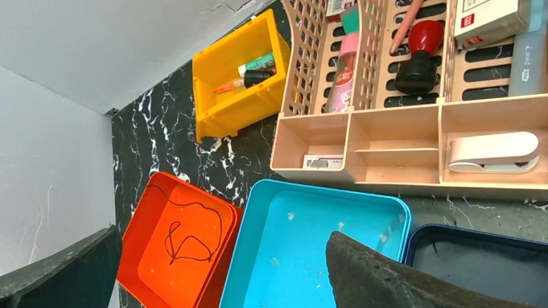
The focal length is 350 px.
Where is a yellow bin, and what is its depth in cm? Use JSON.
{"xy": [229, 110], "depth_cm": 48.5}
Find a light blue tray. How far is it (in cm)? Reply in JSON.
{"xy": [277, 307], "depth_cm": 43.4}
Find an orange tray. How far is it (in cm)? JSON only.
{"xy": [182, 229], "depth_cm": 55.7}
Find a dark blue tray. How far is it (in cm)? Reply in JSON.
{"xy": [516, 269], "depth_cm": 31.2}
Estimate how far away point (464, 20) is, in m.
0.359
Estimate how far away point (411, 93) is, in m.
0.397
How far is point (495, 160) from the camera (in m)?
0.298
